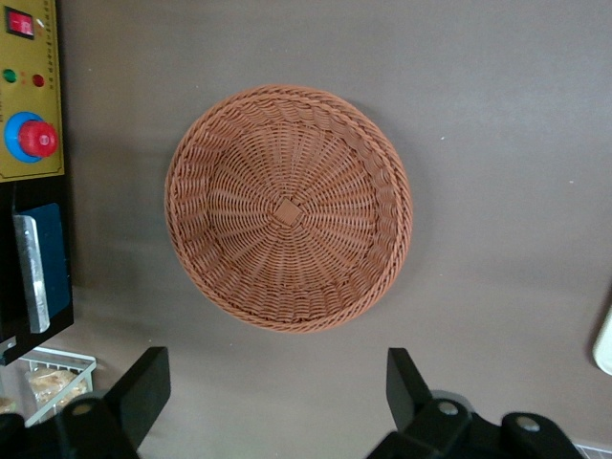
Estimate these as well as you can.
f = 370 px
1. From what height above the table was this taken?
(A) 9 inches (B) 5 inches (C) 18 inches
C
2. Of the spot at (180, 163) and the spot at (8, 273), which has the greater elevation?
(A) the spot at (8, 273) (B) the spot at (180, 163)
A
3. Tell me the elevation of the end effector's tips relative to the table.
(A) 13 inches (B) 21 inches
A
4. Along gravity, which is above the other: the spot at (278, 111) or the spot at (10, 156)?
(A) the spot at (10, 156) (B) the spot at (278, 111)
A
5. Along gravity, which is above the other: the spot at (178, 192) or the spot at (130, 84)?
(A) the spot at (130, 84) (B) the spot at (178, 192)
B
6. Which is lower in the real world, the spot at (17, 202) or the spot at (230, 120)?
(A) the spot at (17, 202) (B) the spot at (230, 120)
B
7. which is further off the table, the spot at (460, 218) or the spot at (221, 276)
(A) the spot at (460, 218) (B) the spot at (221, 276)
B
